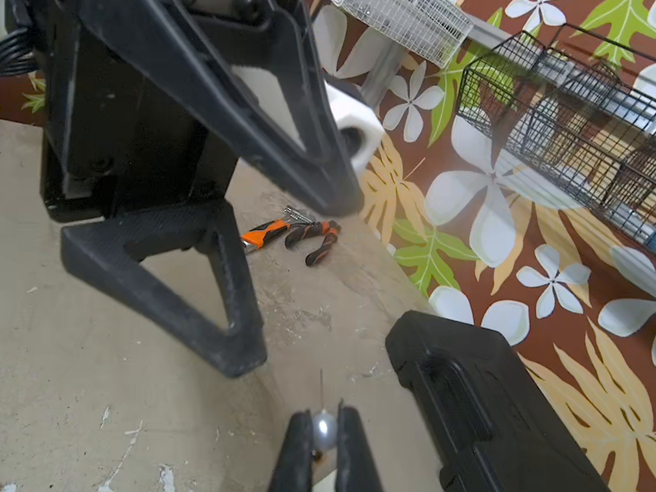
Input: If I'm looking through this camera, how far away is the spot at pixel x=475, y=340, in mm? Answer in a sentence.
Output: From where the picture was taken, the spot at pixel x=475, y=340 is about 543 mm away.
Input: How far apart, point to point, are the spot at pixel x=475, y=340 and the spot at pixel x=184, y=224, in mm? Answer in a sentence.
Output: Taking depth into account, the spot at pixel x=475, y=340 and the spot at pixel x=184, y=224 are 476 mm apart.
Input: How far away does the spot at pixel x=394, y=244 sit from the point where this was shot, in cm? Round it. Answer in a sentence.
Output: The spot at pixel x=394, y=244 appears at a camera distance of 81 cm.
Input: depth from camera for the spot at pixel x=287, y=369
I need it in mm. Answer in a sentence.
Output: From the lens, the spot at pixel x=287, y=369 is about 436 mm away.
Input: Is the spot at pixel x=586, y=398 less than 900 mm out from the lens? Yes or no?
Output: yes
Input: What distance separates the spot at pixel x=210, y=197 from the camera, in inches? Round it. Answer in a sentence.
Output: From where the picture was taken, the spot at pixel x=210, y=197 is about 7 in away.
